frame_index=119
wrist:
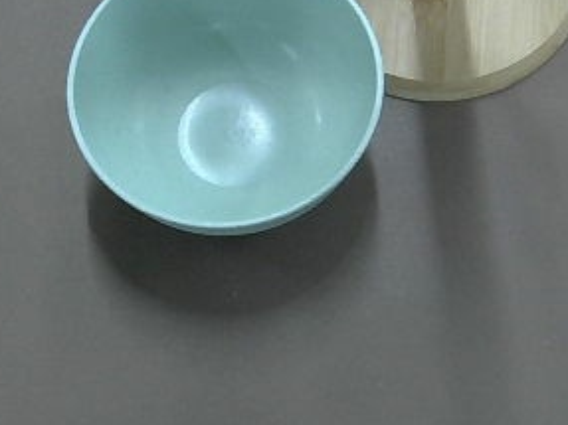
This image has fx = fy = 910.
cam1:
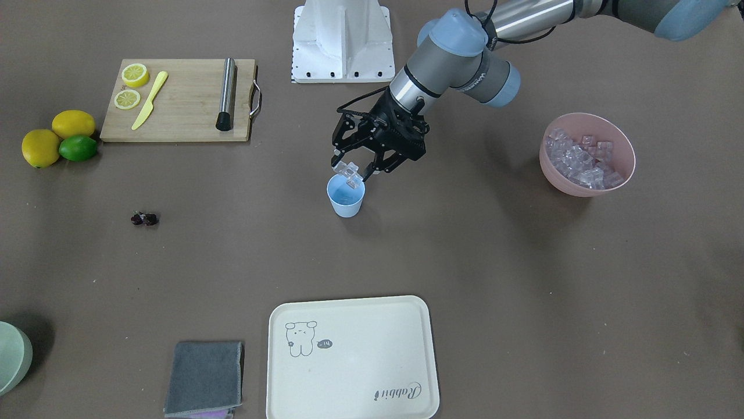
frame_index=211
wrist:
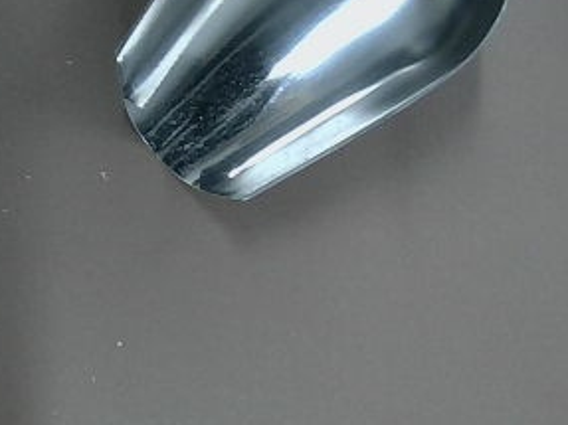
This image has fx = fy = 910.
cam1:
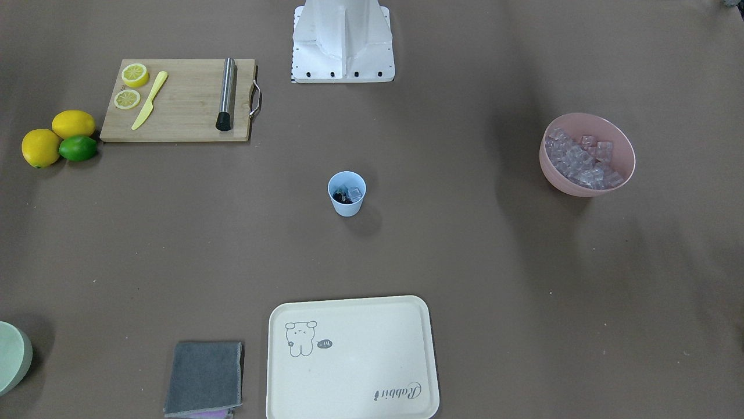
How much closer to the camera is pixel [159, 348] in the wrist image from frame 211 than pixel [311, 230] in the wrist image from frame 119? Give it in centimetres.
8.5 cm
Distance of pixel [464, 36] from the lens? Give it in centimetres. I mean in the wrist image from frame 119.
approx. 44.3 cm
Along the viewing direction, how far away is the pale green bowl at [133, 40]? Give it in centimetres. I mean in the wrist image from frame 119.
approx. 41.5 cm
